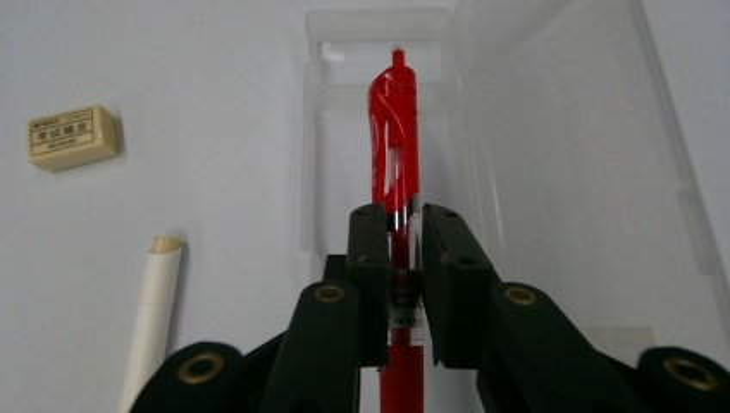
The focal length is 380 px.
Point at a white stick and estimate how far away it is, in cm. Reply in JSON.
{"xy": [162, 257], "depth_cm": 15.5}
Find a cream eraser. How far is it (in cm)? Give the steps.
Pixel: (71, 136)
Edge pixels: (65, 112), (77, 164)
Size in the image = sqrt((77 - 65)^2 + (164 - 112)^2) = 53 px
Actual size ≈ 2.4 cm
Depth = focal length * actual size / size in the image = 380 * 2.4 / 53 = 17.2 cm
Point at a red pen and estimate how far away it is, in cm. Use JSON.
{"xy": [391, 97], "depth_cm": 9.6}
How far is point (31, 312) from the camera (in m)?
0.159
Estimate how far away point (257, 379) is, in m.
0.060
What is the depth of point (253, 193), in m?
0.174
